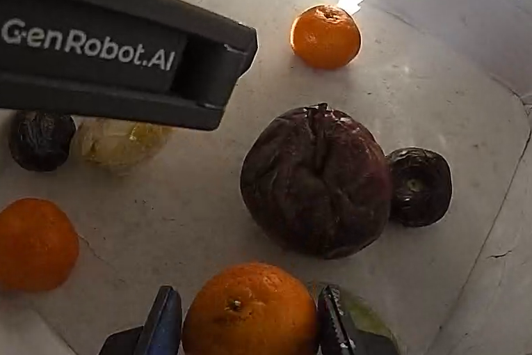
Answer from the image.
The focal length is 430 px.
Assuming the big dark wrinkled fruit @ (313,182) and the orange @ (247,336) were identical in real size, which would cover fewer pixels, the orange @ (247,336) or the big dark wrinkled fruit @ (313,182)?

The big dark wrinkled fruit

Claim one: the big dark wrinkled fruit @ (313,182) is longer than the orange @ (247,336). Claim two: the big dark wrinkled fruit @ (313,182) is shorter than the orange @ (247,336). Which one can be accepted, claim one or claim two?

Claim one

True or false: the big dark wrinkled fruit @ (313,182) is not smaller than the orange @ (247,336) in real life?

True

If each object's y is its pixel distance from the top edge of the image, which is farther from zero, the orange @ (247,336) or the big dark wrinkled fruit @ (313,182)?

The orange

